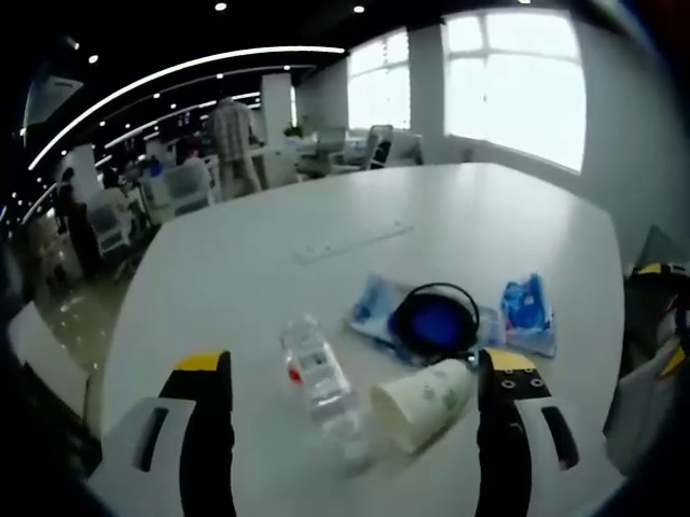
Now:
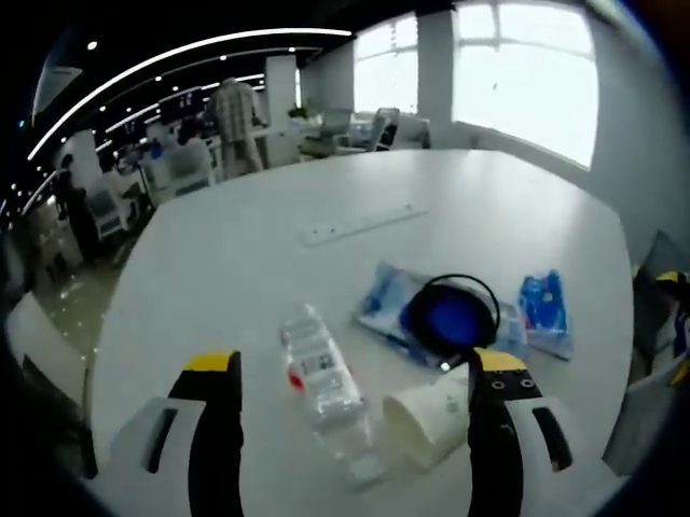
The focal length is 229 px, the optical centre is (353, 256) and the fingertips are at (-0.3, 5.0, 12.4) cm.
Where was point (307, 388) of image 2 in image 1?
[304, 381]
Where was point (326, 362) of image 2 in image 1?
[320, 359]
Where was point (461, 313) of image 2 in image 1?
[444, 318]
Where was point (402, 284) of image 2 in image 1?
[390, 294]
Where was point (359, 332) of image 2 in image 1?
[351, 337]
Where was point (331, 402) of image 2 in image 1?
[325, 391]
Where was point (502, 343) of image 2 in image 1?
[484, 342]
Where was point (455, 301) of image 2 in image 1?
[438, 307]
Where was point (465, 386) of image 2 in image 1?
[448, 379]
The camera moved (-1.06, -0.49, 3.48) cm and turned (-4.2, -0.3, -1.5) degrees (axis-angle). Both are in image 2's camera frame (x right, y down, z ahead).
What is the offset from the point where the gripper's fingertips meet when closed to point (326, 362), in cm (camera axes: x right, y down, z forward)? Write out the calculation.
In image 1: (320, 359)
Lens distortion: small
Corrected for the turn = (320, 359) rotated by (4.2, 0.3, 1.5) degrees = (320, 339)
Shift in y = 339 - 362 = -23 px
Pixels from centre = 339 - 256 = 83 px
Depth = (focal length · move down - pixels from centre · move ahead) / shift = (229 · (-0.49) - 83 · 3.48) / (-23) = (-112.21 - 288.84) / (-23) = -401.05 / (-23) = 17.4 cm
Right of the camera ≈ -2.3 cm
Down from the camera ≈ 8.8 cm
From the fingertips = (right, down, depth) - fingertips = (-2.3, 8.8, 17.4) - (-0.3, 5.0, 12.4) = (-2.0, 3.8, 5.0) cm
Between the fingers? no
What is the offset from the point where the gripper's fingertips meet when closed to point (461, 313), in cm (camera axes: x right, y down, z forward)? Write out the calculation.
In image 1: (444, 318)
Lens distortion: too large to triangulate
Estimated depth ≈ 24.2 cm
Right of the camera ≈ 12.8 cm
Down from the camera ≈ 6.8 cm
From the fingertips = (right, down, depth) - fingertips = (12.8, 6.8, 24.2) - (-0.3, 5.0, 12.4) = (13.1, 1.8, 11.8) cm
Between the fingers? no
